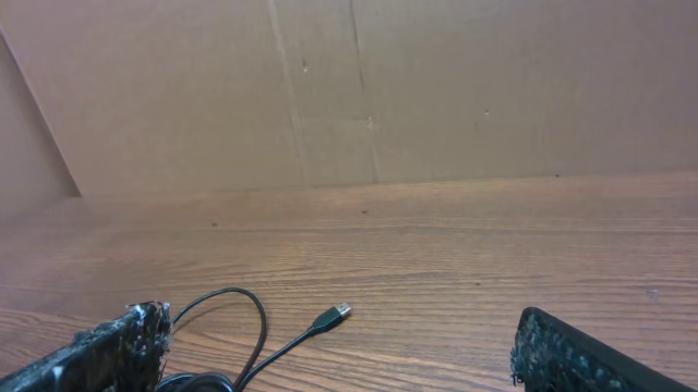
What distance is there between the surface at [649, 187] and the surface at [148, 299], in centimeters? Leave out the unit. 68.6
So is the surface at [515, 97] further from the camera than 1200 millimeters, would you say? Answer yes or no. No.
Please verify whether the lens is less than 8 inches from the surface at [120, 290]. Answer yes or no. No.
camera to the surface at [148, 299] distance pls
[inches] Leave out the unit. 17.8
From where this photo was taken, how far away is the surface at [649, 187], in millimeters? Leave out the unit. 481
